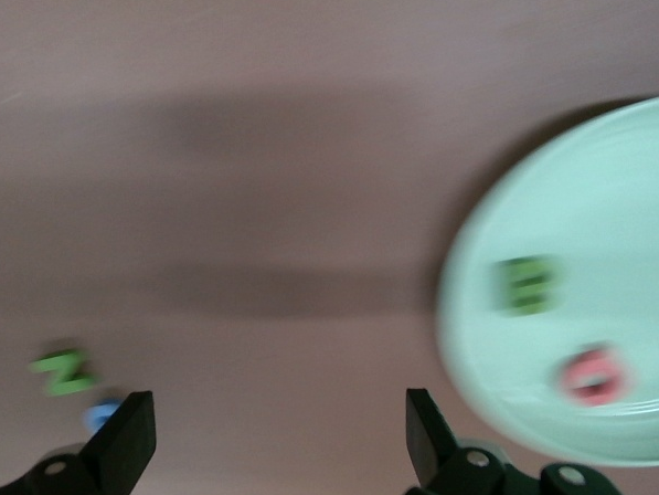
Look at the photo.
Operator: The mint plate at pixel (x=571, y=340): still ahead of the fingertips after they advance 0.1 metres in the direction they face?
Robot: no
Operator: Is the mint plate at pixel (x=571, y=340) sitting left or right of the fingertips? Reply in plain English.
Robot: Right!
